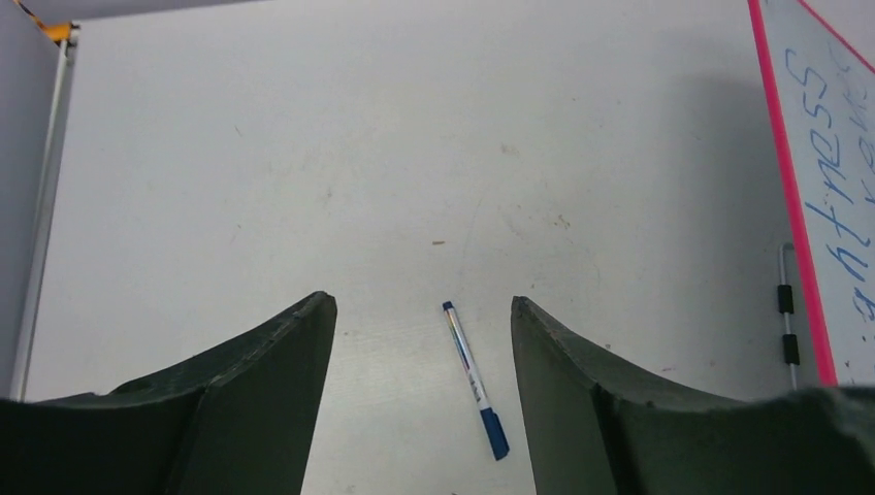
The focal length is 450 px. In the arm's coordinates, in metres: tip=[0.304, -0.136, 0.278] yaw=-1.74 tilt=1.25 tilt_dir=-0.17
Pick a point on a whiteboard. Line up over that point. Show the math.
Whiteboard: at (818, 76)
Spot straight below the gripper: (428, 378)
Gap right in the image ≈ 0.311 m
Gap up in the image ≈ 0.225 m
Image right, in the arm's axes = (cos(yaw), sin(yaw)) = (cos(-1.74), sin(-1.74)) = (-0.168, -0.986)
Image up, in the arm's axes = (-sin(yaw), cos(yaw)) = (0.986, -0.168)
Move = gap right × image right + gap up × image up = 0.311 × (-0.168, -0.986) + 0.225 × (0.986, -0.168) = (0.170, -0.344) m
Goal = tip + move = (0.304, -0.136) + (0.170, -0.344) = (0.474, -0.480) m
Length of the move = √(0.170² + (-0.344)²) = 0.384 m
Lined up to begin with (within 0.02 m)? 0.384 ≥ 0.02, so no
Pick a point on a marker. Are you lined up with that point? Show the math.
Marker: at (490, 418)
Spot straight below the gripper: (428, 378)
Gap right in the image ≈ 0.054 m
Gap up in the image ≈ -0.032 m
Image right, in the arm's axes = (cos(yaw), sin(yaw)) = (cos(-1.74), sin(-1.74)) = (-0.168, -0.986)
Image up, in the arm's axes = (-sin(yaw), cos(yaw)) = (0.986, -0.168)
Move = gap right × image right + gap up × image up = 0.054 × (-0.168, -0.986) + (-0.032) × (0.986, -0.168) = (-0.041, -0.048) m
Goal = tip + move = (0.304, -0.136) + (-0.041, -0.048) = (0.263, -0.184) m
Length of the move = √((-0.041)² + (-0.048)²) = 0.063 m
Lined up (within 0.02 m)? 0.063 ≥ 0.02, so no
